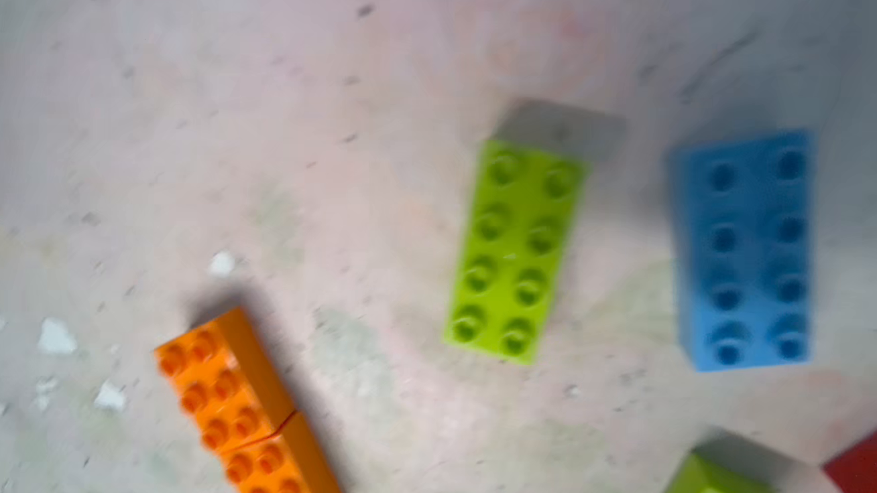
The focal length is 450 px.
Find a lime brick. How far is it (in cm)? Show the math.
Pixel: (529, 183)
Endpoints: (485, 352), (537, 150)
Size in the image = √((537 − 485)² + (352 − 150)²) = 209 px
True size ≈ 6.2 cm
Distance = focal length × true size / size in the image = 450 × 6.2 / 209 = 13.3 cm
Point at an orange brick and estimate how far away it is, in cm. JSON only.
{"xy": [279, 471], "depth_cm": 18.3}
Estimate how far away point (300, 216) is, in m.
0.178
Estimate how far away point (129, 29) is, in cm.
17.5
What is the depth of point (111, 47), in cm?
17.8
